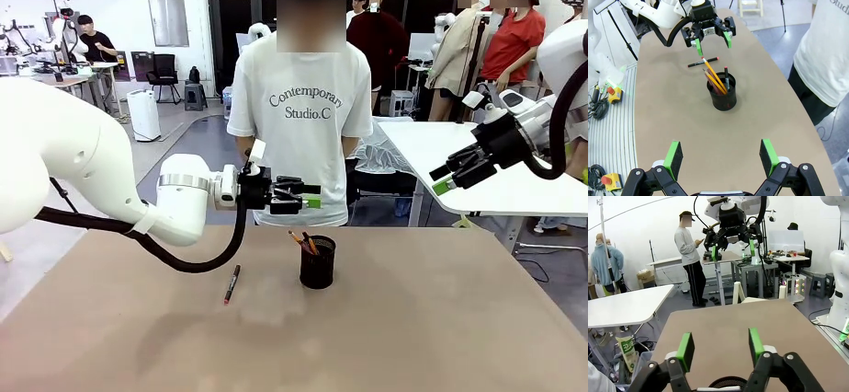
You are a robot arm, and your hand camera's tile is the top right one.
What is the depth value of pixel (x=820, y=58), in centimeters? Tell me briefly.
From where the picture was taken, pixel (x=820, y=58) is about 45.3 cm away.
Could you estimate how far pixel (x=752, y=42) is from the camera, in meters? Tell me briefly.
Pixel (x=752, y=42) is at a depth of 0.636 m.
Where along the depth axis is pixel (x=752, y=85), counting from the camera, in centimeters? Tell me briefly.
Along the camera's viewing axis, pixel (x=752, y=85) is 51.8 cm out.
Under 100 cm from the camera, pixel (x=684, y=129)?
Yes.
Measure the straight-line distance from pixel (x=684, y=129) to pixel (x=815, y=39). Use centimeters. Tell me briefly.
Straight-line distance, pixel (x=684, y=129) to pixel (x=815, y=39): 58.1 cm.
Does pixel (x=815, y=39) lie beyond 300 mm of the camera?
Yes.
